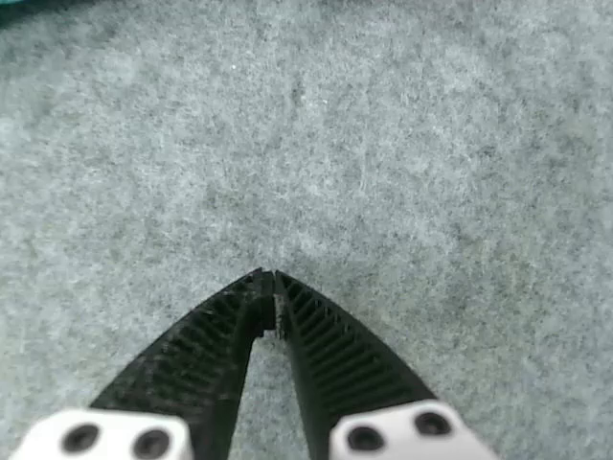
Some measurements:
From this vantage point, how far off is the surface at (374, 261)? A rough figure will do. Answer in a sentence. -> Judging by eye, the surface at (374, 261) is 136 mm from the camera.
From this vantage point, how far off is the surface at (213, 46)? A rough figure will do. Answer in a sentence. -> Judging by eye, the surface at (213, 46) is 136 mm from the camera.
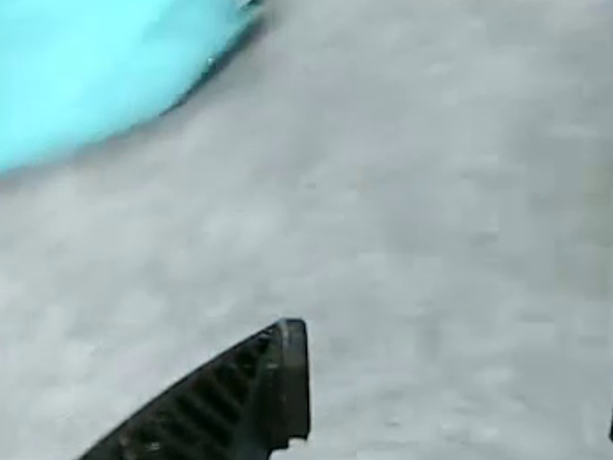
From this vantage point, how far off is the surface at (299, 140)? A rough figure will do. Answer in a sentence. -> Judging by eye, the surface at (299, 140) is 255 mm from the camera.
From this vantage point, how far off is the surface at (188, 174)? A rough figure will do. Answer in a sentence. -> Judging by eye, the surface at (188, 174) is 258 mm from the camera.
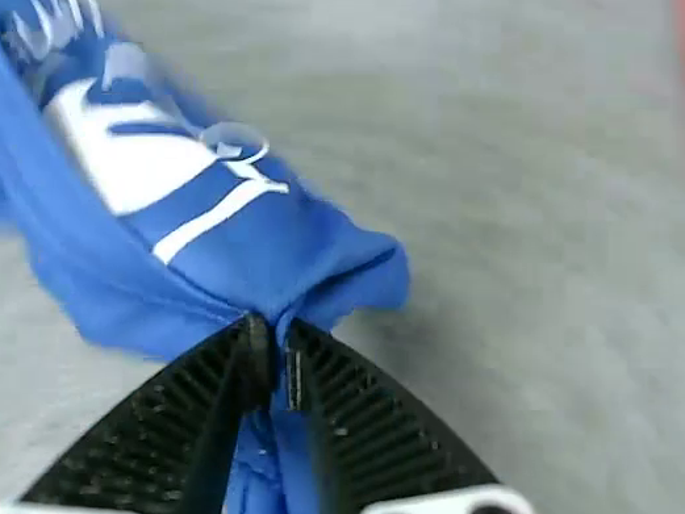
From this vantage point, how far off is the surface at (414, 388)? A rough figure will do. Answer in a sentence. -> Judging by eye, the surface at (414, 388) is 300 mm from the camera.
From this vantage point, how far off is the surface at (619, 393)? A rough figure will do. Answer in a sentence. -> Judging by eye, the surface at (619, 393) is 310 mm from the camera.
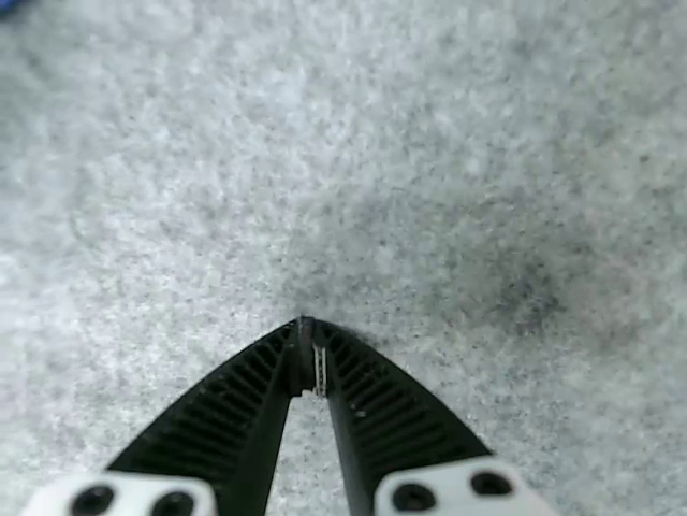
From this vantage point, how far off is the surface at (543, 375)? A rough figure will do. Answer in a sentence. -> Judging by eye, the surface at (543, 375) is 125 mm from the camera.
From this vantage point, how far off is the surface at (615, 350)? A rough figure will do. Answer in a sentence. -> Judging by eye, the surface at (615, 350) is 122 mm from the camera.
